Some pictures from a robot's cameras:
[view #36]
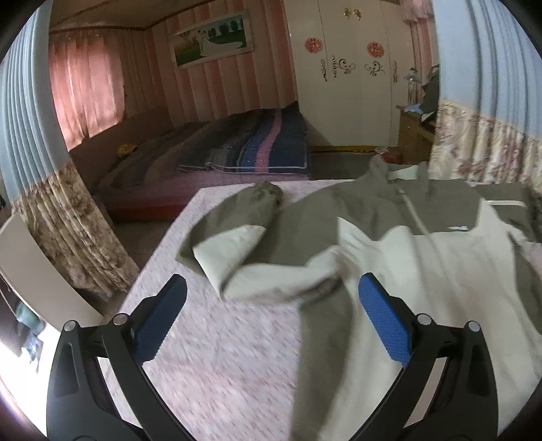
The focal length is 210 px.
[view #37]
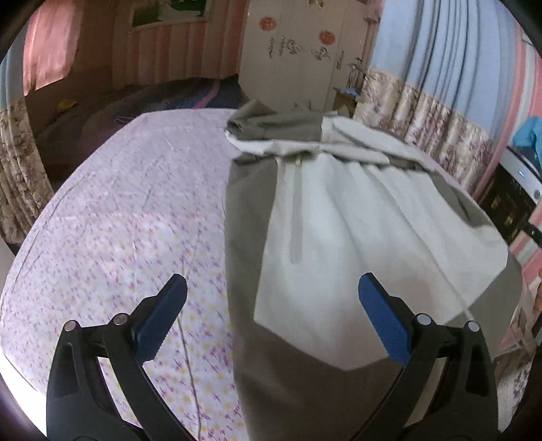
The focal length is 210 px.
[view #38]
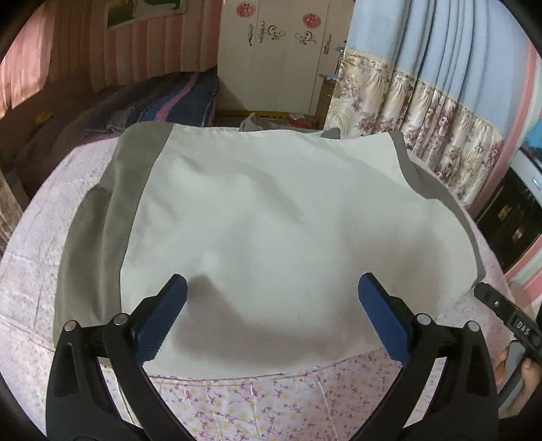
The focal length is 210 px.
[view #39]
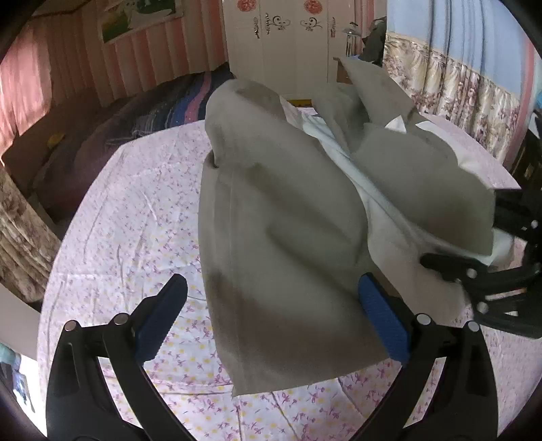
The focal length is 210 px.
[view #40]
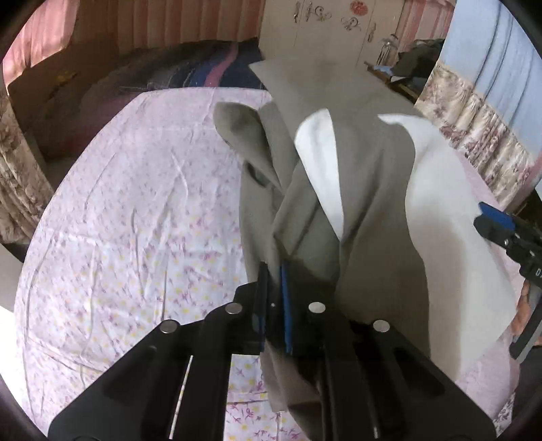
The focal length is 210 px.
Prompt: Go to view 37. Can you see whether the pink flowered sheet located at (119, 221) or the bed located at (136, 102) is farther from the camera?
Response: bed

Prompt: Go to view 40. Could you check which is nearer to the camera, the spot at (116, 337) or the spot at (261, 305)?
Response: spot at (261, 305)

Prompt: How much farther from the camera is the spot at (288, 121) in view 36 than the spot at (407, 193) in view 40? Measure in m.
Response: 1.91

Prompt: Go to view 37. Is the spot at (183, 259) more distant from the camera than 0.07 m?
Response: Yes

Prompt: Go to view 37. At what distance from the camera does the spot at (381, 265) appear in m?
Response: 0.18

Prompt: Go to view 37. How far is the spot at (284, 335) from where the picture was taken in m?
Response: 0.12

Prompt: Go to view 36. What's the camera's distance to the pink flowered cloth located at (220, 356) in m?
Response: 0.22

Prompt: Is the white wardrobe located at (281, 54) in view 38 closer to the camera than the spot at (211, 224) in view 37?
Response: No

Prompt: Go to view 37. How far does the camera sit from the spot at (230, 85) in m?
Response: 2.12

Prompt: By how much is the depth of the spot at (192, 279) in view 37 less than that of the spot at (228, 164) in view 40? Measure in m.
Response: 0.06

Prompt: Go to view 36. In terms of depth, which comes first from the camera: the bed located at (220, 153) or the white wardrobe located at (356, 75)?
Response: bed

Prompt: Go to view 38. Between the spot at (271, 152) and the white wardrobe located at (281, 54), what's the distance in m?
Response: 2.46

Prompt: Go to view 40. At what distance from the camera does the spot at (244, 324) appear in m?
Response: 0.07

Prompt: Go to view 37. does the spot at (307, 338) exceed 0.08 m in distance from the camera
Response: Yes

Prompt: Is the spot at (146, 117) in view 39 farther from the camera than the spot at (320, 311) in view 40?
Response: Yes

